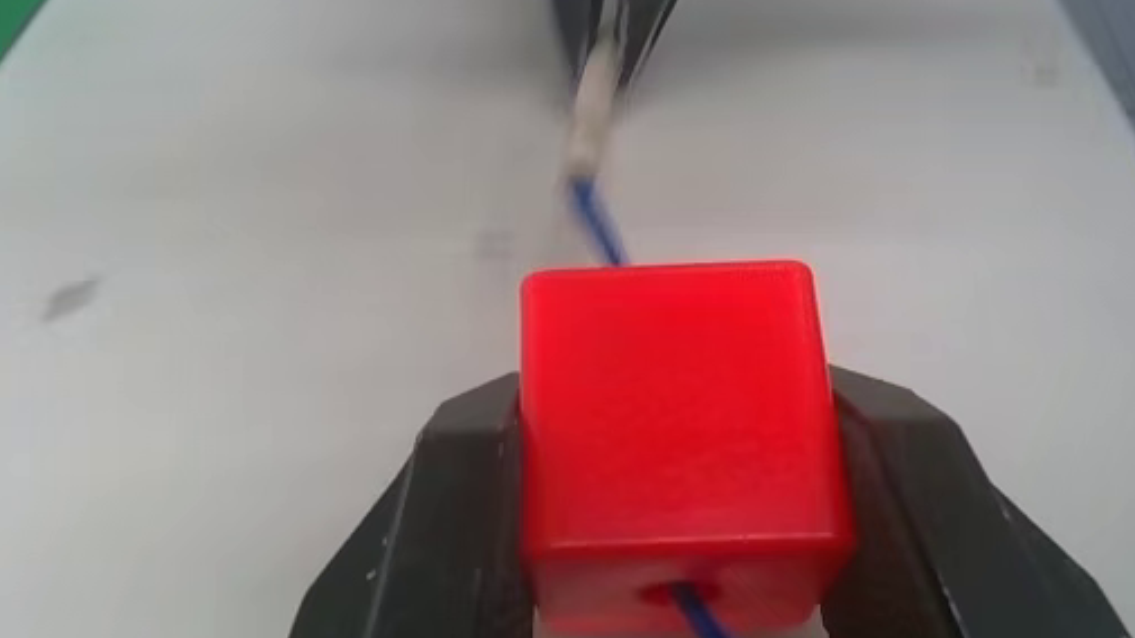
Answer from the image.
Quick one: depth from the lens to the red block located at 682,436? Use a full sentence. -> In camera coordinates, the red block located at 682,436 has a depth of 80 millimeters.
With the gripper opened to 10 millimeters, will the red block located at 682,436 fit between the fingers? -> no
